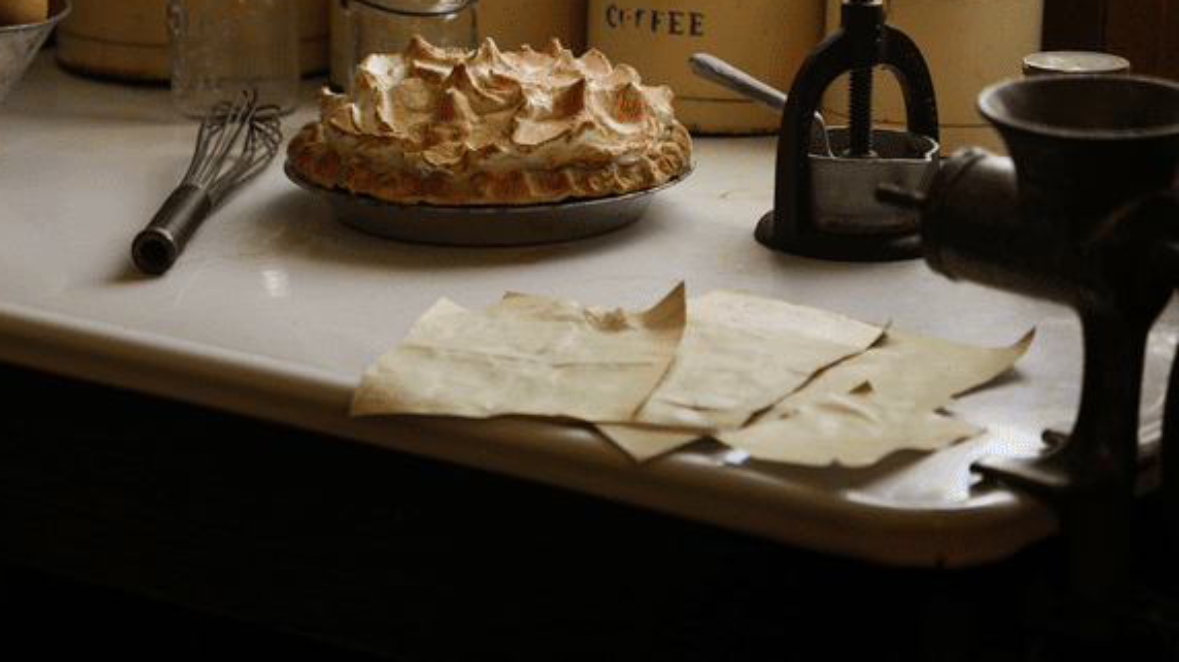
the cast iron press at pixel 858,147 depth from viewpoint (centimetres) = 154
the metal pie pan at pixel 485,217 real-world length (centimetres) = 24
